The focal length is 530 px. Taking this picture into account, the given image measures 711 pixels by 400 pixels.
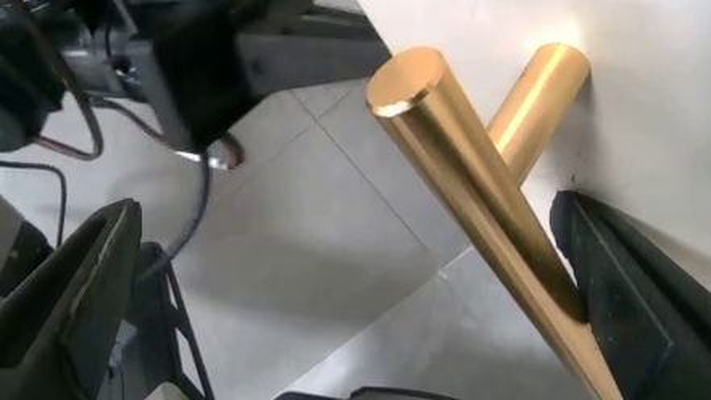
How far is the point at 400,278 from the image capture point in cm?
88.6

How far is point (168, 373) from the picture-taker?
0.384 metres

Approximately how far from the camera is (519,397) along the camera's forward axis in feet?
2.336

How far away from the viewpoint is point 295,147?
70.1 centimetres

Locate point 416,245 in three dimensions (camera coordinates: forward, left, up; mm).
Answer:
(855, -96, -75)

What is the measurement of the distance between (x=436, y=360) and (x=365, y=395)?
25.9cm

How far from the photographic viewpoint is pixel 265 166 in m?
0.709

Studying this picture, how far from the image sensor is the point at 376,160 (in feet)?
2.428

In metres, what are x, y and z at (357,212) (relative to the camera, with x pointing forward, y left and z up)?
(0.788, -0.001, -0.019)

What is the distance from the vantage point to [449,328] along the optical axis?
82.8cm

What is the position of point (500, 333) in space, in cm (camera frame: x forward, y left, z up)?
(77.7, -20.9, -19.4)

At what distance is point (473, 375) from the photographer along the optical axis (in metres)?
0.765

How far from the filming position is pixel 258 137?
685 mm
